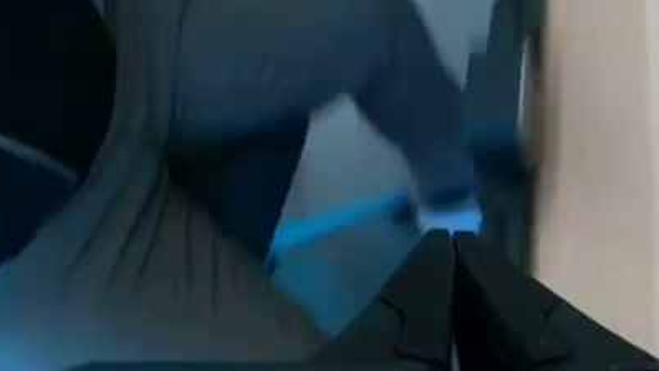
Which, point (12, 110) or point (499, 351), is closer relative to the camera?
point (499, 351)

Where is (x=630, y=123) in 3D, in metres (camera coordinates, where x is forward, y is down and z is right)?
(0.251, -0.031, 0.150)

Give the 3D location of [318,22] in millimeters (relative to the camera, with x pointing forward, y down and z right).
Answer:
(630, -190, -11)

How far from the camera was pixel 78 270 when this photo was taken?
54.7 centimetres

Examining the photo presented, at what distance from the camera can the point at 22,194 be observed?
20.75 inches

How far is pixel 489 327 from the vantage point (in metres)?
0.074

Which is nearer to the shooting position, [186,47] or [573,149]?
[573,149]

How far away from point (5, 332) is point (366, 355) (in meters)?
0.584

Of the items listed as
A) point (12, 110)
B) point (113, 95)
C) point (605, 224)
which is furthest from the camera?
point (113, 95)

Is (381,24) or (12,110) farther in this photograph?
(381,24)

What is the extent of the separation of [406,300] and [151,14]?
64.0 cm

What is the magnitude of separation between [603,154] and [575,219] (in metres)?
0.037

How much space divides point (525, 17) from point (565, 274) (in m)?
0.147

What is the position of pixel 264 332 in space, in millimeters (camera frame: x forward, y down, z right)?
(555, 145, -62)

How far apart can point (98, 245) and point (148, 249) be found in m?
0.044

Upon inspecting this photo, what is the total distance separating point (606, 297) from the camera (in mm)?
229

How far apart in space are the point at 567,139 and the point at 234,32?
46.0cm

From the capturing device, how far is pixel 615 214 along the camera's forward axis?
239 mm

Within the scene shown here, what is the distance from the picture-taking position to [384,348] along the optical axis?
6.2 centimetres

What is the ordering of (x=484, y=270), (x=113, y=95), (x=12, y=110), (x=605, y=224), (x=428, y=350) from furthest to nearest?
(x=113, y=95), (x=12, y=110), (x=605, y=224), (x=484, y=270), (x=428, y=350)

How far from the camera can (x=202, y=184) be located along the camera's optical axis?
0.661 metres

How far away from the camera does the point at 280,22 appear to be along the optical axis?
629 mm

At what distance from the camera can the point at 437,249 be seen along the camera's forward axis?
93 mm
